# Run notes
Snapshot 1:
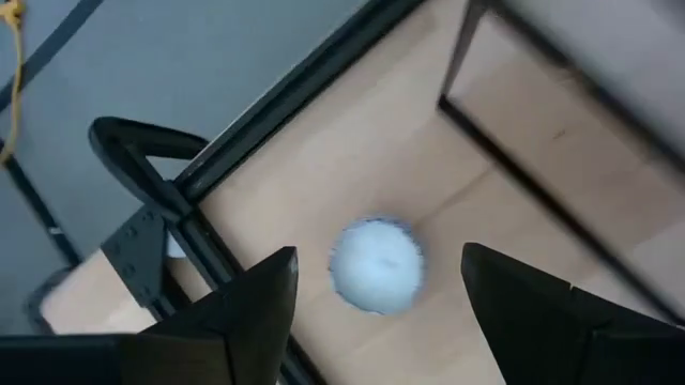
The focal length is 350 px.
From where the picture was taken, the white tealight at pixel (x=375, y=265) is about 21 centimeters away.
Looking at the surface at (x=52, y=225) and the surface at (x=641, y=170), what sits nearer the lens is the surface at (x=641, y=170).
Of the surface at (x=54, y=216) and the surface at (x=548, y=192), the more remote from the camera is the surface at (x=54, y=216).
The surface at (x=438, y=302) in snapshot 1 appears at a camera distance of 23 centimeters.
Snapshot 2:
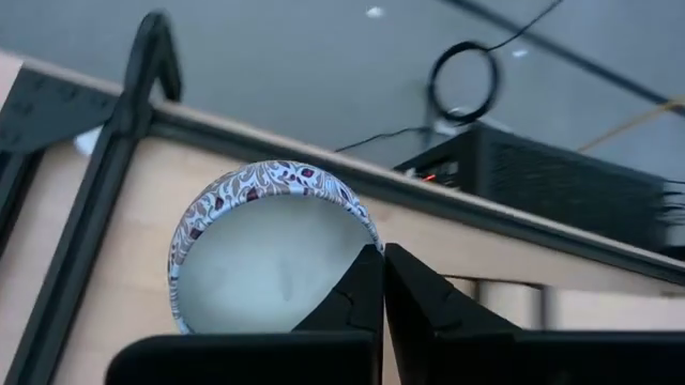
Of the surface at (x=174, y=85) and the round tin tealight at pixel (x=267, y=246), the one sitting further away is the surface at (x=174, y=85).
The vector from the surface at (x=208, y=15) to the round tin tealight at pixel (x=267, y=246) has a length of 121 centimeters.
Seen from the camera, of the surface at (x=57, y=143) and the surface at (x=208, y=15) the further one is the surface at (x=208, y=15).
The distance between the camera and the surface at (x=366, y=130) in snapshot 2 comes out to 118 centimeters.
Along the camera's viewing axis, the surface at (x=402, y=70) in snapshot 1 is 23 centimeters out.
